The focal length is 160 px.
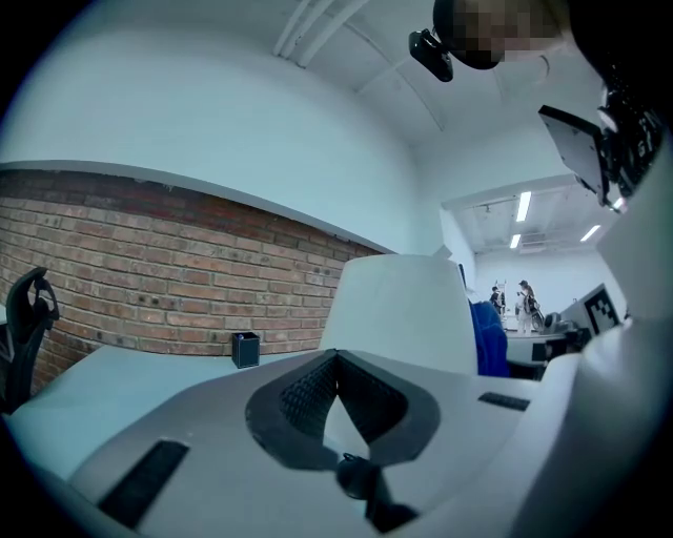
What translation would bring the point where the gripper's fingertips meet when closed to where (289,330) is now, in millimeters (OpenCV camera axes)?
(-241, 249, 648)

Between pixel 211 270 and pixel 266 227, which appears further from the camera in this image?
pixel 266 227

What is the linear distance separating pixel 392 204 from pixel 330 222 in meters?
0.729

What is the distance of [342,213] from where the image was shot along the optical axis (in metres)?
0.856

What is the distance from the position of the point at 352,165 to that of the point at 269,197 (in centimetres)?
66.2

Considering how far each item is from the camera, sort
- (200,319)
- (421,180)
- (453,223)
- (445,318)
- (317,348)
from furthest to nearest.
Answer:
(453,223) > (421,180) > (317,348) > (200,319) > (445,318)

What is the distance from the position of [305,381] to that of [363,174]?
1.217 meters

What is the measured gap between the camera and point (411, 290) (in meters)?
0.127

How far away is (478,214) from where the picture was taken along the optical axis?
111.58 inches

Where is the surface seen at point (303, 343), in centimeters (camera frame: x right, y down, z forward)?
(-17.3, 38.9, 80.0)

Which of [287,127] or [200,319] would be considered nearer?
[200,319]

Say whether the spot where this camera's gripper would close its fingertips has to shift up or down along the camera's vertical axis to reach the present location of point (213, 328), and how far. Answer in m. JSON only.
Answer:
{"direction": "down", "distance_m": 0.187}

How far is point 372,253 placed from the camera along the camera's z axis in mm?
1219

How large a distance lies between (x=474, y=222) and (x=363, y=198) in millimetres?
4040

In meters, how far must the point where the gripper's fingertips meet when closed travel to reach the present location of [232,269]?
0.684

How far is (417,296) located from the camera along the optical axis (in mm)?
125

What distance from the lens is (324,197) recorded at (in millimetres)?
785

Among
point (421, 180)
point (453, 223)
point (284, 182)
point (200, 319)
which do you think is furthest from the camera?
point (453, 223)

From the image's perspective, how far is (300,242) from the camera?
83.5 cm

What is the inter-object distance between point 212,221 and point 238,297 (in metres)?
0.354

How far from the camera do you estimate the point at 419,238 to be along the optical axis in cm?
151.2

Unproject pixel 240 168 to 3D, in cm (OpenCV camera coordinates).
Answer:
(-38.9, -41.9, 52.4)

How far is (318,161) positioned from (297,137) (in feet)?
0.589

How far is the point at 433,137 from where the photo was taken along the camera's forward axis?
156.3 centimetres

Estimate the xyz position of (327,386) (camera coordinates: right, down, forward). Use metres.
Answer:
(-0.005, 0.074, 0.089)

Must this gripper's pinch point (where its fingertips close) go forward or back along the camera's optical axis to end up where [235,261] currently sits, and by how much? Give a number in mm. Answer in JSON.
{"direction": "forward", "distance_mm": 516}

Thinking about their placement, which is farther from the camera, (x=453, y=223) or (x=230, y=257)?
(x=453, y=223)
